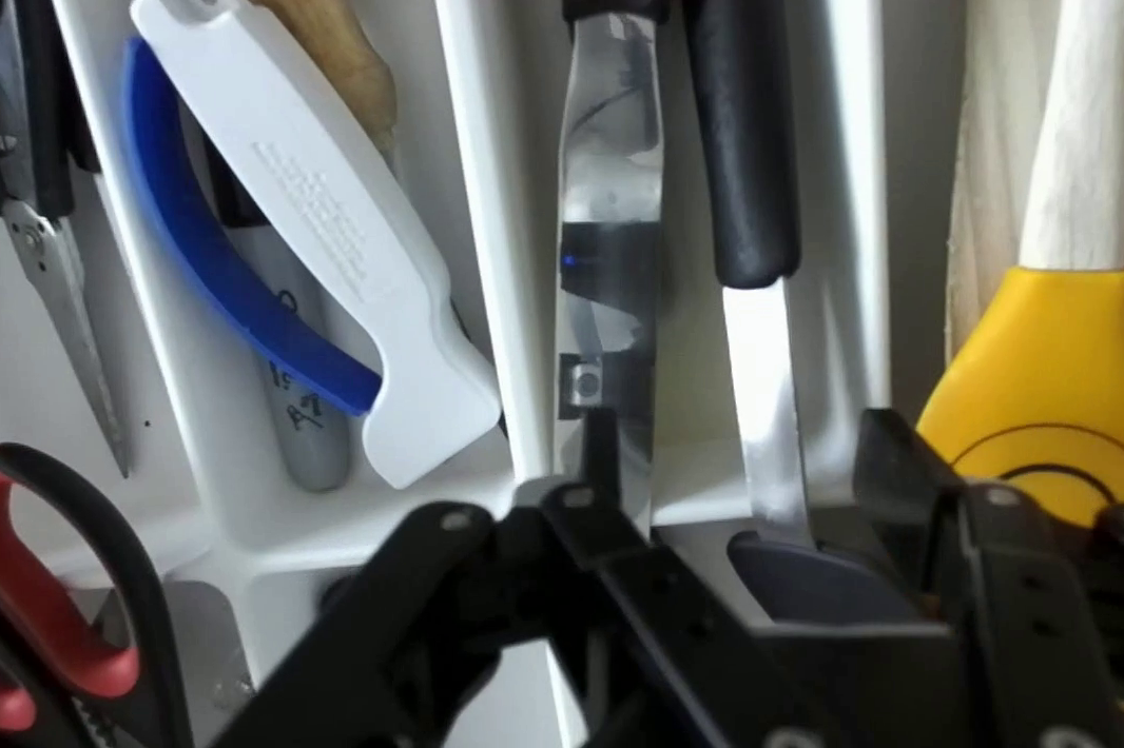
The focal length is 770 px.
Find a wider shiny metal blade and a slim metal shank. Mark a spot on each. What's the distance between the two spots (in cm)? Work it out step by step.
Wider shiny metal blade: at (612, 149), depth ~ 20.5 cm
Slim metal shank: at (763, 380), depth ~ 20.5 cm
Difference in the image plane ~ 7.3 cm
Depth difference = 20.5 - 20.5 = 0.0 cm
Total distance = sqrt(difference in the image plane**2 + depth difference**2) = sqrt(7.3**2 + 0.0**2) = 7.3 cm
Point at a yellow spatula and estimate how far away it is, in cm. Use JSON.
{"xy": [1062, 401], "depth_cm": 16.7}
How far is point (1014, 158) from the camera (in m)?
0.177
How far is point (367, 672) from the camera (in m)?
0.086
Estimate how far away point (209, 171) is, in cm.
22.1
